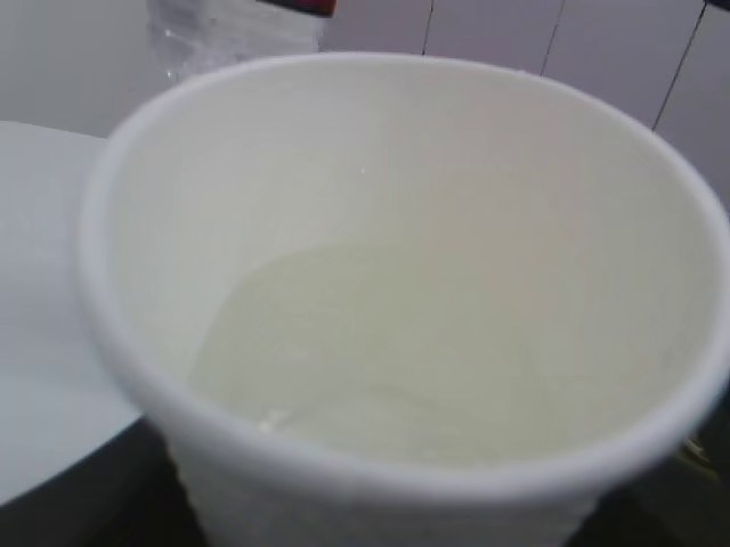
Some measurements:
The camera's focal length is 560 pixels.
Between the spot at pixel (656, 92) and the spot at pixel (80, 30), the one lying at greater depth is the spot at pixel (656, 92).
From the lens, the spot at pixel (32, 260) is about 14.0 inches away.
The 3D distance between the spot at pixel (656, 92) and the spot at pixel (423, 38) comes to 25.9 inches.
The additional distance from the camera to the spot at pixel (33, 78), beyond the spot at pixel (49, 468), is 14.7 inches.
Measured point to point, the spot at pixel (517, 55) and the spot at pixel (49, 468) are 61.7 inches apart.
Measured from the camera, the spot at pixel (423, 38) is 65.5 inches away.
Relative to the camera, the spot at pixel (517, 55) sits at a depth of 61.3 inches.
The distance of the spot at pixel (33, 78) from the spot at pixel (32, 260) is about 13.9 inches.
